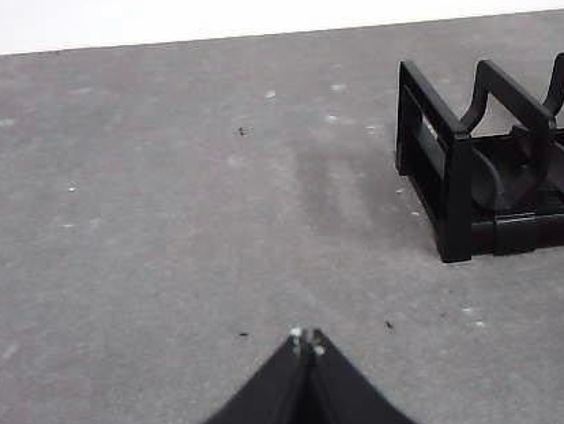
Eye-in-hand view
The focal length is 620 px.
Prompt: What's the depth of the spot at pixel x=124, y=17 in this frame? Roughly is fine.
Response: roughly 73 centimeters

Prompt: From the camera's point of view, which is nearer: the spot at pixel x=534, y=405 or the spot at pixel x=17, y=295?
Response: the spot at pixel x=534, y=405

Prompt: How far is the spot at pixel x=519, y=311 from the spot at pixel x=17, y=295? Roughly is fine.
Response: roughly 27 centimeters

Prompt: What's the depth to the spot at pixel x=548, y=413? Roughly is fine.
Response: roughly 25 centimeters

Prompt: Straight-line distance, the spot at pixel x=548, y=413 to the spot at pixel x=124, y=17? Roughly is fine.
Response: roughly 64 centimeters

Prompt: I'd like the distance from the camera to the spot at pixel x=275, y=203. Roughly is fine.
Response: roughly 41 centimeters

